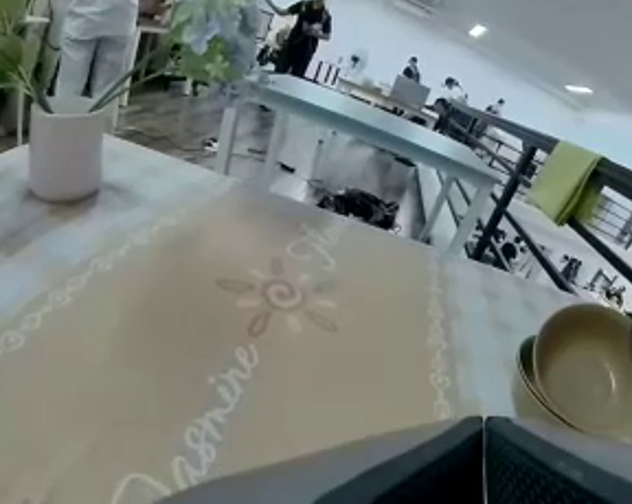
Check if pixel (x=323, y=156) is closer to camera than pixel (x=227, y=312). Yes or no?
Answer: no
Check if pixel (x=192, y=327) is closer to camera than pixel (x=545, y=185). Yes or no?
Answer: yes
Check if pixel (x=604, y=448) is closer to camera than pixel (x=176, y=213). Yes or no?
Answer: yes
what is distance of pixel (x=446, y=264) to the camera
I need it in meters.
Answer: 0.450 m
